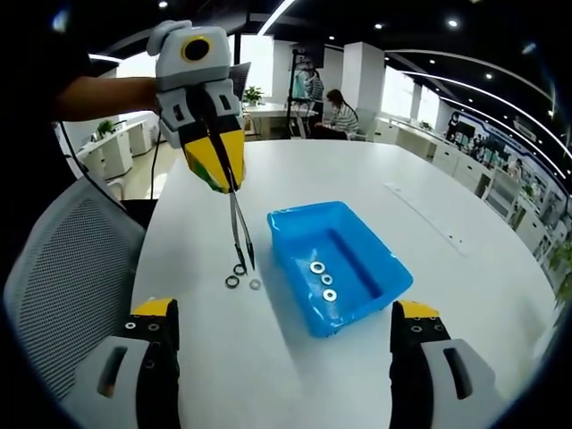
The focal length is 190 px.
Operator: Find the distance between the spot at (228, 86) and the camera. (Unit: feet)
Robot: 0.5ft from the camera.
Operator: camera distance: the spot at (325, 326) less than the spot at (332, 77)?
Robot: Yes
Operator: Identify the one closer to the camera: the spot at (410, 148) or the spot at (298, 103).
Robot: The nearer one is the spot at (298, 103).
